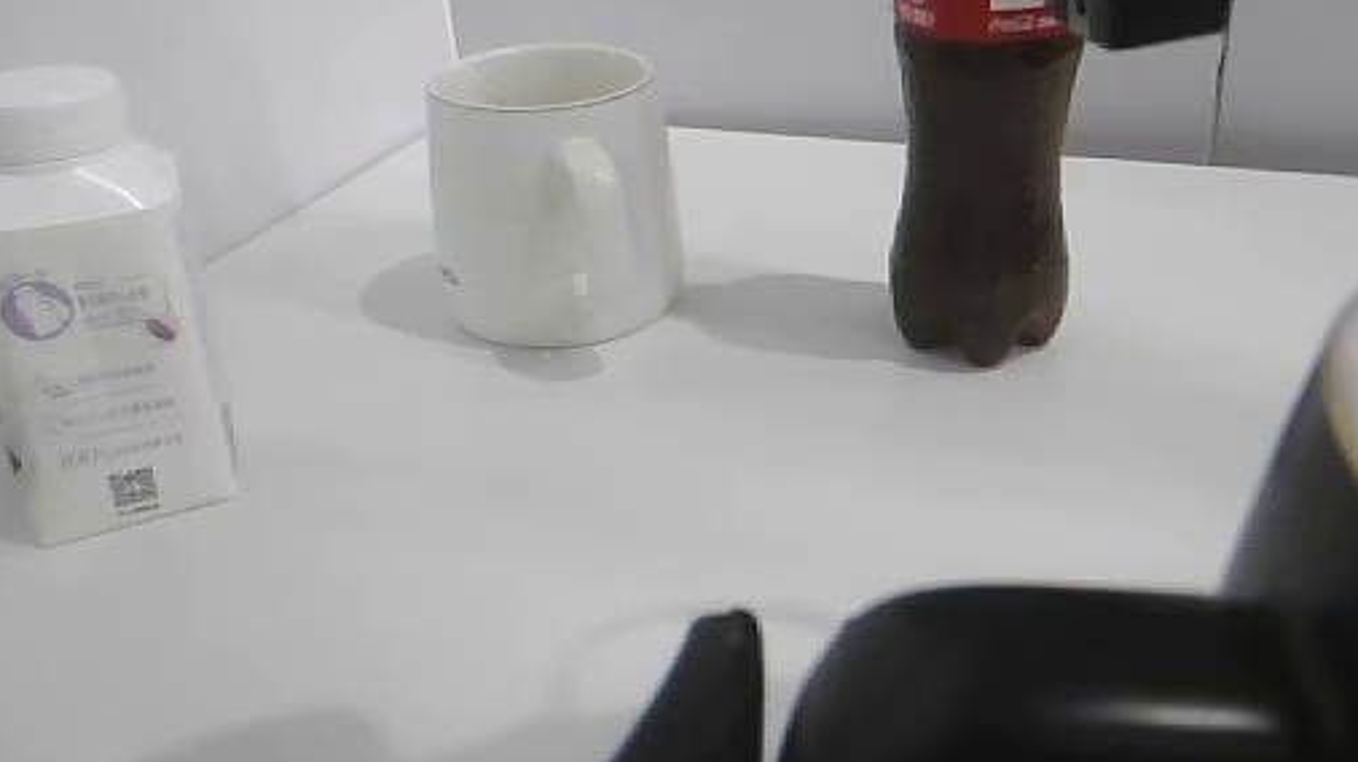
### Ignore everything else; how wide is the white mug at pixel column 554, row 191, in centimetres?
Somewhere near 8.7 centimetres.

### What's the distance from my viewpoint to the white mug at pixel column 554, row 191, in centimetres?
44.4 centimetres.

